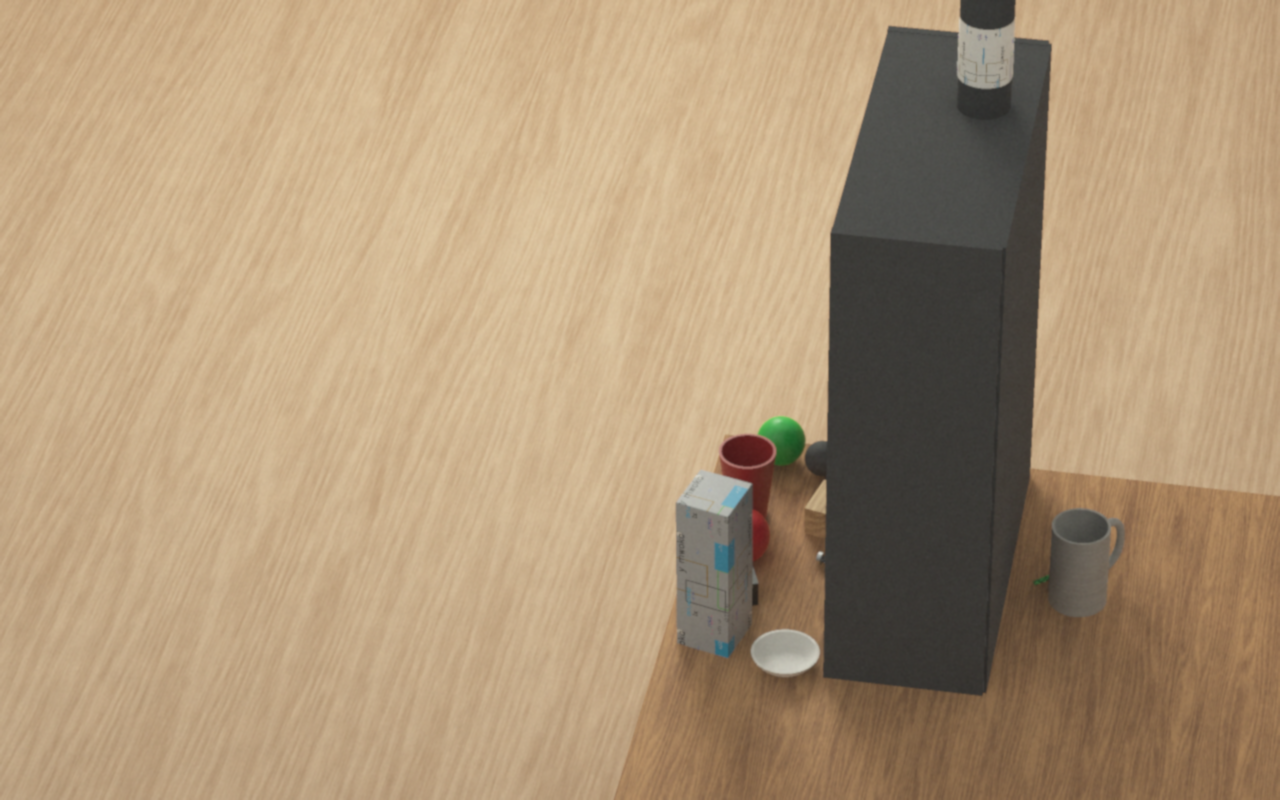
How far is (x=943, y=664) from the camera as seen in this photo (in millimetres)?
5030

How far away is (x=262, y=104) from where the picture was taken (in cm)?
718.6

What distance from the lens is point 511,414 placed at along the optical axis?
21.382 feet

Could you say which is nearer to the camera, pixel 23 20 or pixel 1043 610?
pixel 1043 610

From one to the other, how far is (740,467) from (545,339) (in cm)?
146.1

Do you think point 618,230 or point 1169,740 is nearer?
point 1169,740

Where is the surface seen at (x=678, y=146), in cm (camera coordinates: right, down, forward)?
(6.1, -40.0, 707.4)

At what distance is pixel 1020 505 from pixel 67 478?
5.601 ft

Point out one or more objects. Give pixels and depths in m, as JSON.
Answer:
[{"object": "mug", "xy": [1082, 560], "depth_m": 5.106}, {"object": "box", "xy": [714, 563], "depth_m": 5.030}]

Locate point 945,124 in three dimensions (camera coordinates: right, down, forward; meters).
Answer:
(0.332, -0.299, 4.873)

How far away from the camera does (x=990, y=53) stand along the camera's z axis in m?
4.828

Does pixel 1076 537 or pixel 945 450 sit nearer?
pixel 945 450

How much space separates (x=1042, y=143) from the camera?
5015mm

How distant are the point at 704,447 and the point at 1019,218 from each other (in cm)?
168.6

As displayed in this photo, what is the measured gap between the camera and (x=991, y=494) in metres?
4.875

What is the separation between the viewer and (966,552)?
4.929 meters

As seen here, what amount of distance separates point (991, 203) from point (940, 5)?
8.826 feet

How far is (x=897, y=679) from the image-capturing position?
5056 mm
